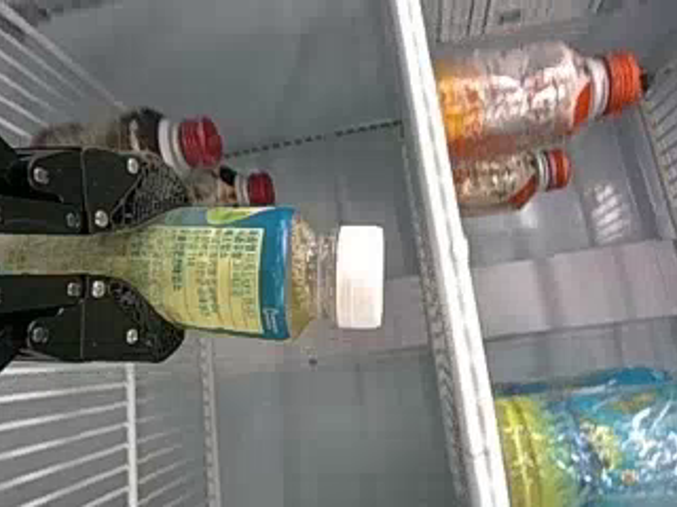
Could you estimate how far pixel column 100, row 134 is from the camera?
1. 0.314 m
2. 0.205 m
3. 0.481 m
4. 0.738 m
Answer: 1
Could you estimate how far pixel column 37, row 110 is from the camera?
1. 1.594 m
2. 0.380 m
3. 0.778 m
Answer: 2
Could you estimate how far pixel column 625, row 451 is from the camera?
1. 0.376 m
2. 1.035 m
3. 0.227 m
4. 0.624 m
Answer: 3
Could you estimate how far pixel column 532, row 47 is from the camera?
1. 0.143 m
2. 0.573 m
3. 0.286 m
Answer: 3
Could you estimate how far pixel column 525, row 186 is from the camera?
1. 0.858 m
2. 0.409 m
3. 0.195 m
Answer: 2
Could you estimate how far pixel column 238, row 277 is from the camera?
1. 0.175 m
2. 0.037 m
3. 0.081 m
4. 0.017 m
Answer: 1
